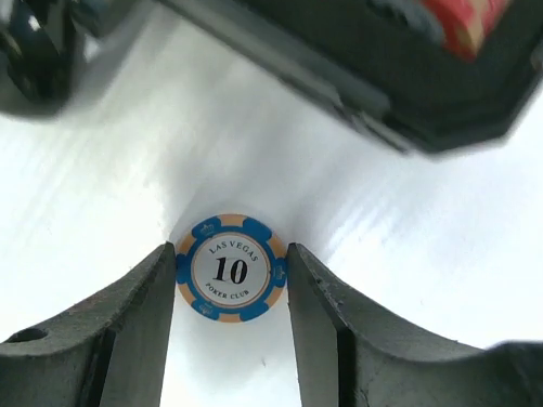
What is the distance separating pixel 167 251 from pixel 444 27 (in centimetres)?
9.6

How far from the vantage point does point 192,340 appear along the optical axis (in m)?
0.157

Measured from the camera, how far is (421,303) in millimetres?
158

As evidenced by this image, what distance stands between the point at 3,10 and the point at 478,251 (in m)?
0.178

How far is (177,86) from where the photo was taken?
0.141 m

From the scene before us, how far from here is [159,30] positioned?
137 millimetres

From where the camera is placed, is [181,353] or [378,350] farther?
[181,353]

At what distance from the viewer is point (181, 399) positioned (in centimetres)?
16.1

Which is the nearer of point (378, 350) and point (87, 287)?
point (378, 350)

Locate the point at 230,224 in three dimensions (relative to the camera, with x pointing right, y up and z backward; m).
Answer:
(-0.014, -0.007, -0.146)

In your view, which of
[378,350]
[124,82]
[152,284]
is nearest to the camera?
[378,350]

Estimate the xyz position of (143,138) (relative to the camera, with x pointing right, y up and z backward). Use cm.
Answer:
(-4.4, 2.3, -14.3)

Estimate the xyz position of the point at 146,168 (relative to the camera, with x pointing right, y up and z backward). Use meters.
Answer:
(-0.043, 0.012, -0.145)

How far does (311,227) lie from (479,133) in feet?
0.223

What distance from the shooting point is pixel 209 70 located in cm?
14.0

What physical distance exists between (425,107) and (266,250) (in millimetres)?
73

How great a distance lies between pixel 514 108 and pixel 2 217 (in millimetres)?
160

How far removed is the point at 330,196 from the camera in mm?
150

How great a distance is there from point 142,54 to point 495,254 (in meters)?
0.142

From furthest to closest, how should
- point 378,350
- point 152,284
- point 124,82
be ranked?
point 124,82, point 152,284, point 378,350

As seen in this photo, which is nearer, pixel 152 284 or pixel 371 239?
pixel 152 284

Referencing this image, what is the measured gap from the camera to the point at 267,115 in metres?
0.144

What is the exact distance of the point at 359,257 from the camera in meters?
0.154
